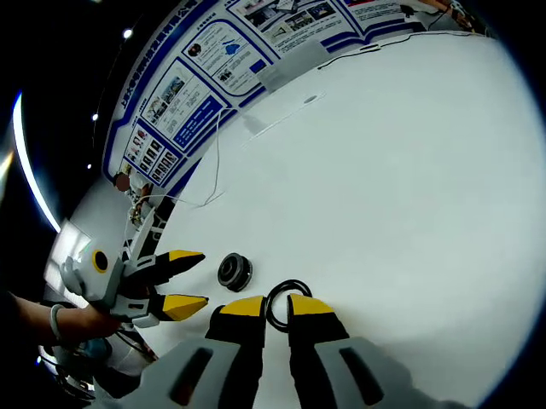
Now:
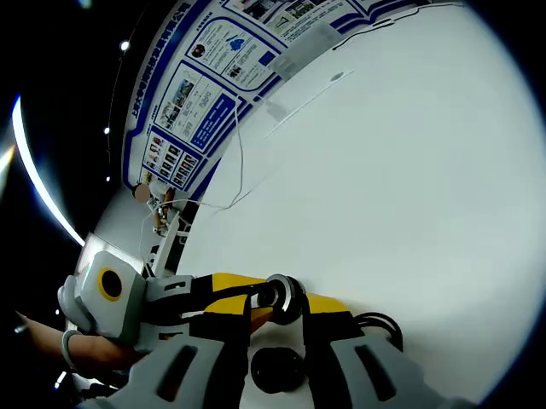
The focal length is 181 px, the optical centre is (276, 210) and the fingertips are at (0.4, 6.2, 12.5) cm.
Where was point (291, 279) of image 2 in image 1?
[242, 257]
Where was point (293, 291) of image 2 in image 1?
[242, 264]
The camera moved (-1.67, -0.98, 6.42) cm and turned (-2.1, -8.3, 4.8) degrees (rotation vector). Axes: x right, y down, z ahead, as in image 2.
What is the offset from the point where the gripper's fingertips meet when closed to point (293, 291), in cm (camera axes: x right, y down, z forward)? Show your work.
In image 1: (242, 264)
Lens distortion: too large to triangulate
Depth ≈ 12.8 cm
Right of the camera ≈ 1.3 cm
Down from the camera ≈ 6.2 cm
Offset = (right, down, depth) - fingertips = (1.3, 6.2, 12.8) - (0.4, 6.2, 12.5) = (0.9, 0.0, 0.3) cm
Would closing now pinch that exact spot? yes
